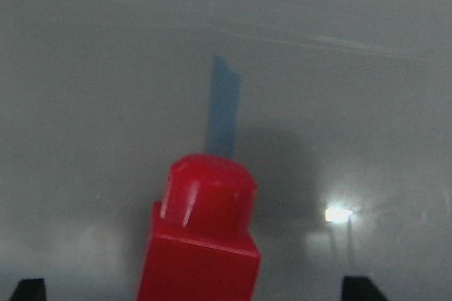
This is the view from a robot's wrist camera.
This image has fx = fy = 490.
> How far do you have to raise or lower the gripper, in its own frame, to point straight at the red block located at x=201, y=266? Measure in cm. Format: JSON Positive means up.
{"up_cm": 1.6}
> the depth at the red block located at x=201, y=266? Measure in cm. Format: JSON
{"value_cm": 13.8}
